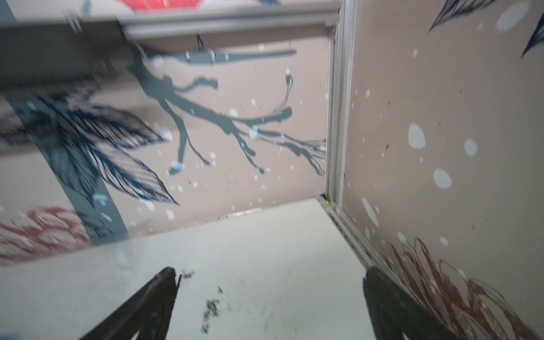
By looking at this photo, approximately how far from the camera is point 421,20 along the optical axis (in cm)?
23.2

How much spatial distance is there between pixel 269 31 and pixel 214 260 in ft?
1.509

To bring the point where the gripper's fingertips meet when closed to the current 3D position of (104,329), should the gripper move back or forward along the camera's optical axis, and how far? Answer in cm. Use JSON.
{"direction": "back", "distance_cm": 3.5}

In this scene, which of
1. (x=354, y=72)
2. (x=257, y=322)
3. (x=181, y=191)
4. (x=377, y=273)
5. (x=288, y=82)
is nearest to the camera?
(x=377, y=273)

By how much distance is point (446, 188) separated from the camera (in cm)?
24.0

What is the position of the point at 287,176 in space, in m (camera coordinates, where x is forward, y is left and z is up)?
(0.544, -0.050, -0.022)

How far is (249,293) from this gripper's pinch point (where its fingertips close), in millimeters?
290

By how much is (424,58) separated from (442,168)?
0.424 ft

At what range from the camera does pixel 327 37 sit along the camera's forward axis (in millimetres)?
420

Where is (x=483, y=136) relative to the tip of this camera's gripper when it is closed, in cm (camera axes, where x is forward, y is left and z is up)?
(9.5, -21.3, 8.0)

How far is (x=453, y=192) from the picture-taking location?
0.761ft

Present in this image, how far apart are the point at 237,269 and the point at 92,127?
1.358 ft

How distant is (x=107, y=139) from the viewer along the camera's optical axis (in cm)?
42.0

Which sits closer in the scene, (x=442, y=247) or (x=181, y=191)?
(x=442, y=247)

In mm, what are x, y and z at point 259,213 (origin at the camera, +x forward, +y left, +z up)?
(518, 28, -116)

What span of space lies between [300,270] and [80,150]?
1.720ft

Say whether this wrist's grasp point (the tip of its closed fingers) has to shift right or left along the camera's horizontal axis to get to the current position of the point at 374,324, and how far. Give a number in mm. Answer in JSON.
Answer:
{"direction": "right", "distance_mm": 47}

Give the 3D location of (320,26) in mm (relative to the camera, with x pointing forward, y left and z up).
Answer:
(407, -107, 282)

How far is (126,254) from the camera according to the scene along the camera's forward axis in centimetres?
43.7

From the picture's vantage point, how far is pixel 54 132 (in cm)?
39.5

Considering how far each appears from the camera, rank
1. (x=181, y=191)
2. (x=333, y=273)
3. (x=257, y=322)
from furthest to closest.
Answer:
(x=181, y=191), (x=333, y=273), (x=257, y=322)

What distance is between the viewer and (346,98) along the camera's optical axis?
0.434 meters

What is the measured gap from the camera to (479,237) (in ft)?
0.703

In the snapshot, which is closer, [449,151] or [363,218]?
[449,151]

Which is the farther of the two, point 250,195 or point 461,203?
point 250,195

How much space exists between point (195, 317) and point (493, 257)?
15.85 inches

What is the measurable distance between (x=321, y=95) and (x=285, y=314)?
1.409ft
